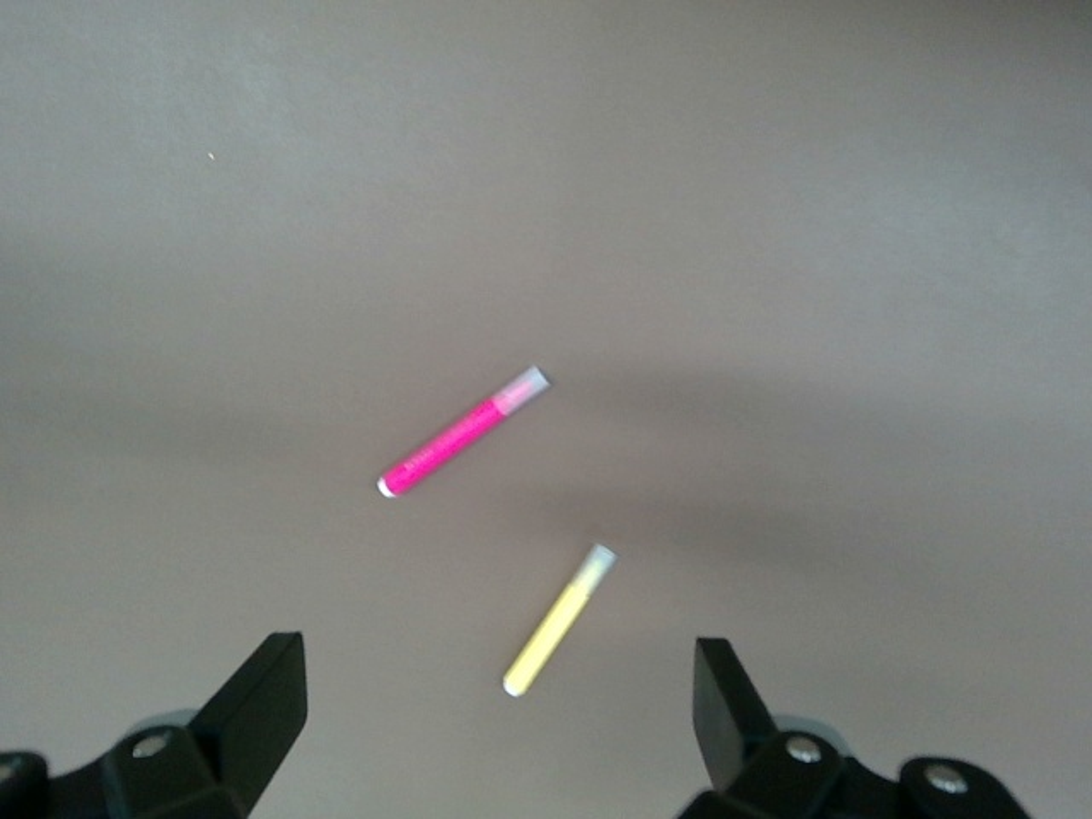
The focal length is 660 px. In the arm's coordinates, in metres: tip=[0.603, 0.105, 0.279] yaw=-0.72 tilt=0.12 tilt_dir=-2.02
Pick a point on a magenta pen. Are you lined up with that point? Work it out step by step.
Magenta pen: pixel (463, 434)
Where the gripper would land: (515, 407)
Offset right in the image ≈ -0.035 m
Offset up in the image ≈ -0.018 m
Image right, in the arm's axes = (cos(yaw), sin(yaw)) = (cos(-0.72), sin(-0.72)) = (0.752, -0.659)
Image up, in the arm's axes = (-sin(yaw), cos(yaw)) = (0.659, 0.752)
Move = offset right * image right + offset up * image up = -0.035 * (0.752, -0.659) + (-0.018) * (0.659, 0.752) = (-0.038, 0.010) m
Goal = tip + move = (0.603, 0.105) + (-0.038, 0.010) = (0.565, 0.115) m
Length of the move = sqrt((-0.038)^2 + 0.010^2) = 0.039 m
Lined up (within 0.02 m)? 0.039 >= 0.02, so no
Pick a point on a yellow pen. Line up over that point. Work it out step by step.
Yellow pen: pixel (557, 618)
Where the gripper would land: (515, 407)
Offset right in the image ≈ 0.026 m
Offset up in the image ≈ -0.159 m
Image right, in the arm's axes = (cos(yaw), sin(yaw)) = (cos(-0.72), sin(-0.72)) = (0.752, -0.659)
Image up, in the arm's axes = (-sin(yaw), cos(yaw)) = (0.659, 0.752)
Move = offset right * image right + offset up * image up = 0.026 * (0.752, -0.659) + (-0.159) * (0.659, 0.752) = (-0.085, -0.137) m
Goal = tip + move = (0.603, 0.105) + (-0.085, -0.137) = (0.518, -0.032) m
Length of the move = sqrt((-0.085)^2 + (-0.137)^2) = 0.161 m
Already lined up (within 0.02 m)? 0.161 >= 0.02, so no
